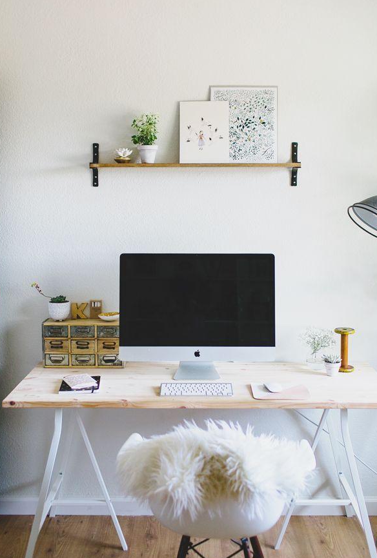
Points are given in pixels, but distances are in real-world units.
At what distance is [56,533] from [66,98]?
6.45 feet

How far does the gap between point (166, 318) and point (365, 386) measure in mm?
866

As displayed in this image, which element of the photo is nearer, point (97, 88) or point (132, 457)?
point (132, 457)

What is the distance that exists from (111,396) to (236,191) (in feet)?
3.58

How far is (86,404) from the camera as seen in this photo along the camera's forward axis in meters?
2.23

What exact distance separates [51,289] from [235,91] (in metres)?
1.24

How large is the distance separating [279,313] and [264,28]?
1.30 m

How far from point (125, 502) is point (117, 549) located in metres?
0.29

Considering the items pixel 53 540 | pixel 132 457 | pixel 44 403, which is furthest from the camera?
pixel 53 540

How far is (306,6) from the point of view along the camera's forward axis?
2.62 m

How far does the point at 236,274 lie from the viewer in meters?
2.50

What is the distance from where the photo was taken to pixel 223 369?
263 centimetres

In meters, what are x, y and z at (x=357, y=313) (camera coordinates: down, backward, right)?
(0.16, -2.77, 0.79)

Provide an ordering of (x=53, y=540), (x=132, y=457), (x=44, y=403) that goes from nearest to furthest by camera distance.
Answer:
(x=132, y=457) → (x=44, y=403) → (x=53, y=540)

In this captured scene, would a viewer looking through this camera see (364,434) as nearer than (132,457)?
No

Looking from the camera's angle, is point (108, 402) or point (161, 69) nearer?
point (108, 402)

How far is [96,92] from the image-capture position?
2.67m

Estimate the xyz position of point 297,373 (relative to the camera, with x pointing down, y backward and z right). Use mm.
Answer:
(411, -2580, 477)

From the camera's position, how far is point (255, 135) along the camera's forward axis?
104 inches

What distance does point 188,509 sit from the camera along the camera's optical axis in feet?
5.60

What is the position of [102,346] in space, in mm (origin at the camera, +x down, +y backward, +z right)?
(296, -2590, -377)

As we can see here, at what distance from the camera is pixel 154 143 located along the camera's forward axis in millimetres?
2661

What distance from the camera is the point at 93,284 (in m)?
2.77
